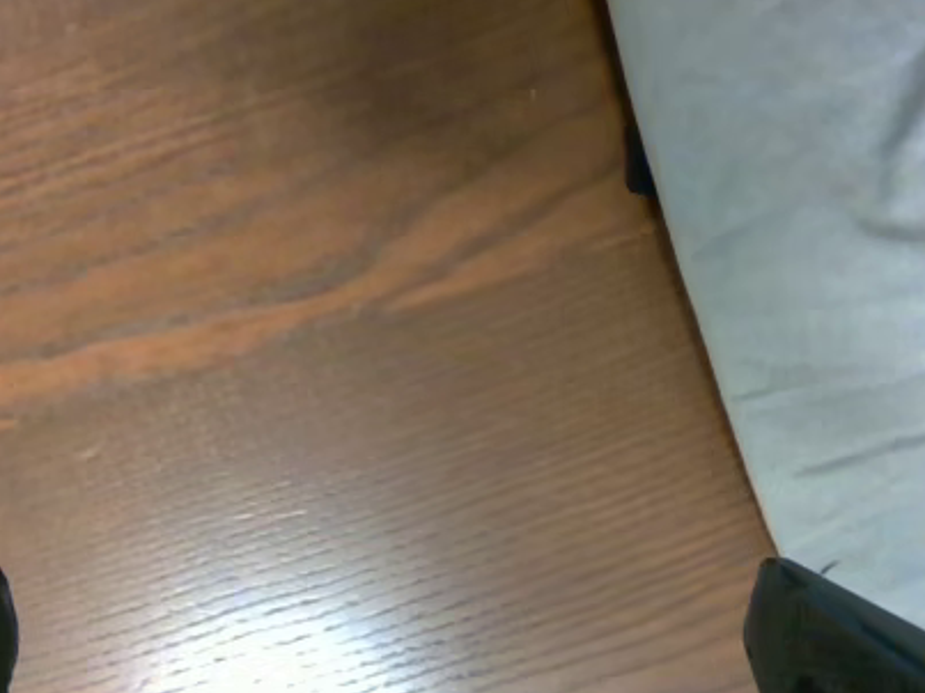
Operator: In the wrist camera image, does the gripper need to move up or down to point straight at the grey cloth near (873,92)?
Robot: up
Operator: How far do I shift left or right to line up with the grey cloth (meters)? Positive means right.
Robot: 0.152
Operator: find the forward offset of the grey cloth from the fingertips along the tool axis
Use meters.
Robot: 0.169
